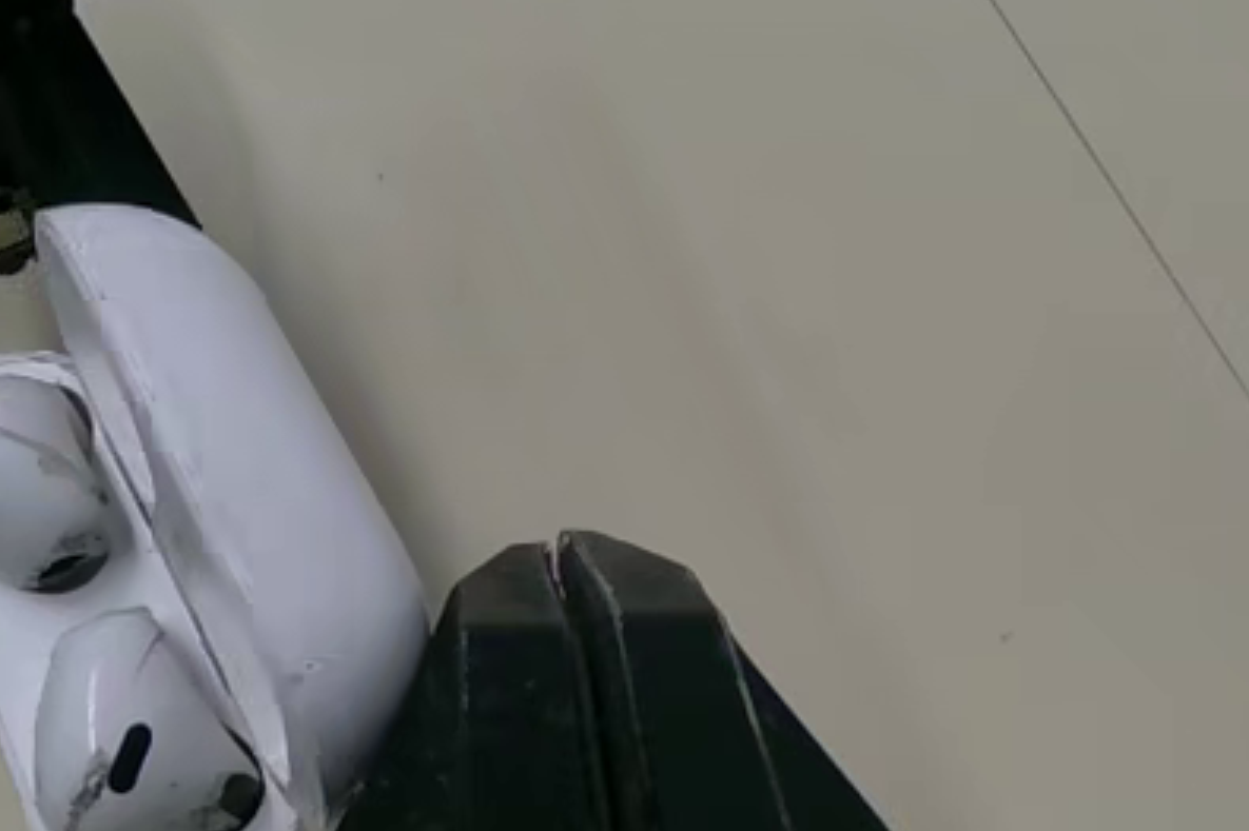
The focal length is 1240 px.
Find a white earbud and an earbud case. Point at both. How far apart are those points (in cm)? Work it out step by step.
White earbud: pixel (143, 769), depth ≈ 8.6 cm
Earbud case: pixel (270, 564), depth ≈ 8.1 cm
Difference in the image plane ≈ 1.8 cm
Depth difference = 8.6 - 8.1 = 0.5 cm
Total distance = sqrt(difference in the image plane^2 + depth difference^2) = sqrt(1.8^2 + 0.5^2) = 1.9 cm
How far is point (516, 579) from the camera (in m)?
0.08
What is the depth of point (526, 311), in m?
0.26
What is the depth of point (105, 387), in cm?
9.6
